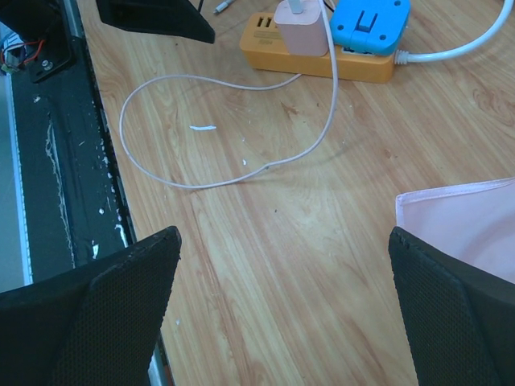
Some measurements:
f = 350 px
[request] To back off from the orange power strip, should the gripper slide right or left?
[reply] left
[request] gripper too close to the blue plug adapter. which way should it move sideways, left or right?
[reply] left
[request] If the gripper's fingertips can go 5 inches, is the pink plug too far away to reach in a straight line?
[reply] yes
